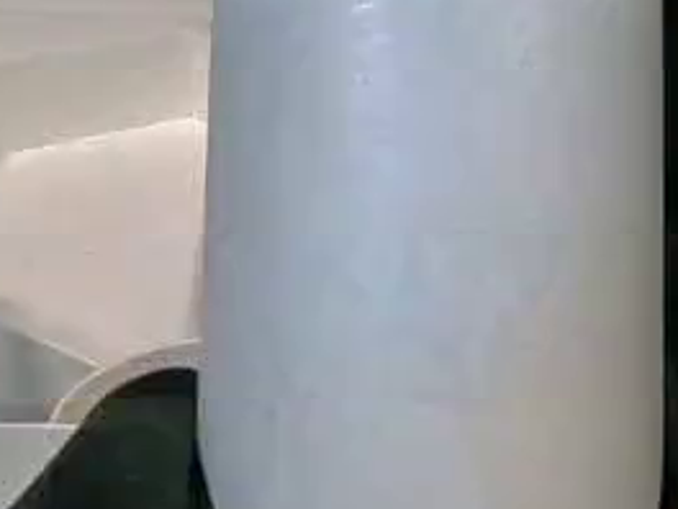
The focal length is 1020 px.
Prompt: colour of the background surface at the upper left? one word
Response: Beige

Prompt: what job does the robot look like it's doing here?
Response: The task isn't clear, since a smooth object up close blocks most of the view.

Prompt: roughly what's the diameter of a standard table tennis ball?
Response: A standard table tennis ball is 40 mm in diameter.

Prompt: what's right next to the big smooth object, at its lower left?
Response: a dark shape with a curved rim

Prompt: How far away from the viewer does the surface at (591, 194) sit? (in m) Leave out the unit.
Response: 0.08

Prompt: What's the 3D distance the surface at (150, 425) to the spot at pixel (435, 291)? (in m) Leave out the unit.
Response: 0.03

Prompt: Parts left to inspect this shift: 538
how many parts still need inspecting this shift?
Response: There are 538 parts left to inspect this shift.

